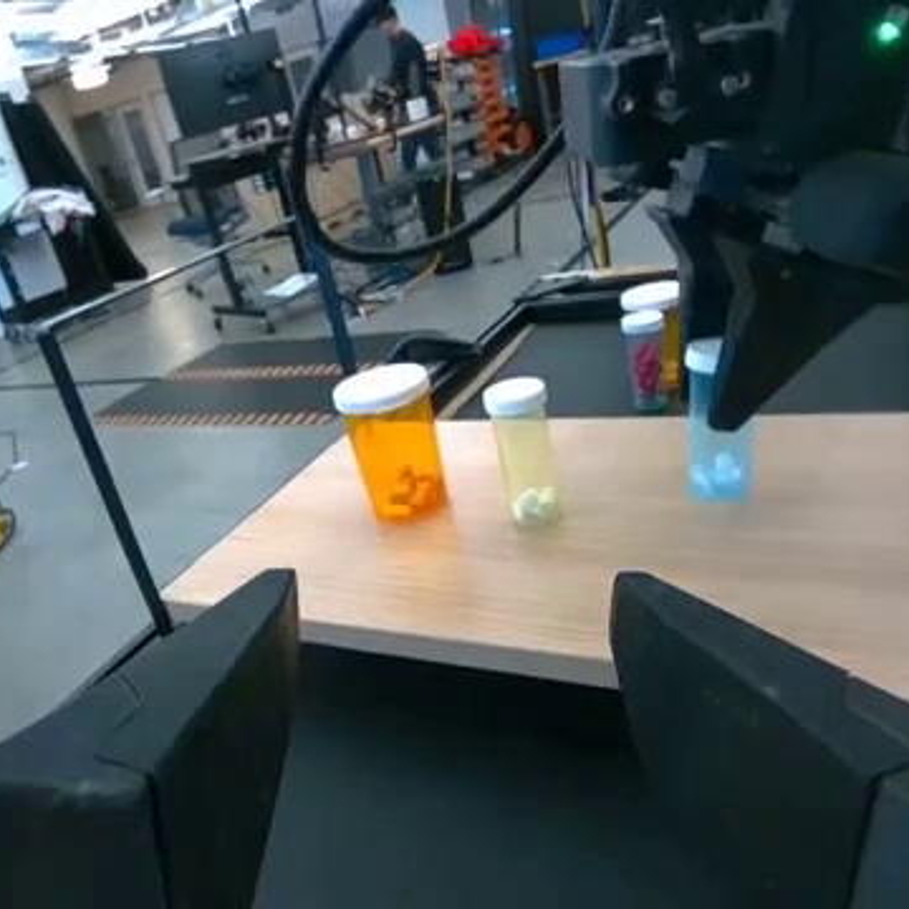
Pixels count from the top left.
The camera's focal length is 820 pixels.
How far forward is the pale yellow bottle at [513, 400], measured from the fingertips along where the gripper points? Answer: 24.3 cm
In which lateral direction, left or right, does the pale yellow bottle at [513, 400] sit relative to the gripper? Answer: Right
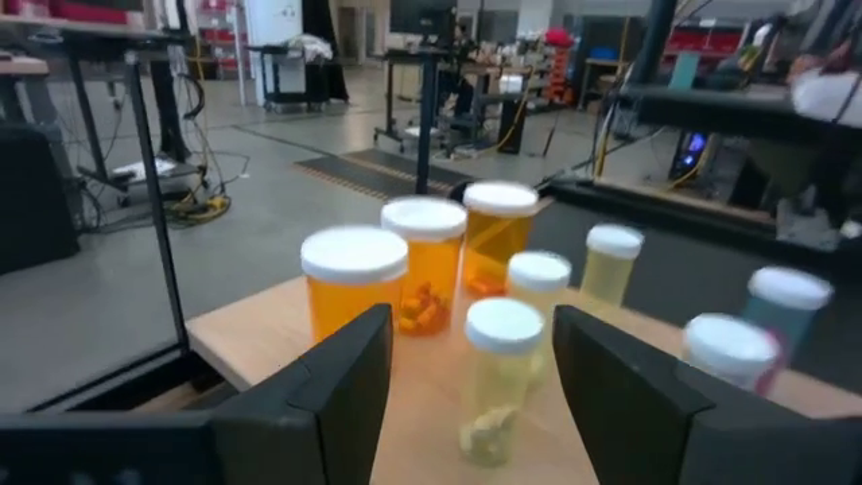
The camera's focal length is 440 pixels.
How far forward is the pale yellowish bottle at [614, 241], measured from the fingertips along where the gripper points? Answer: 11.9 cm
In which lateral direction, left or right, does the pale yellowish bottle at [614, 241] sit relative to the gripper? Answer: Right
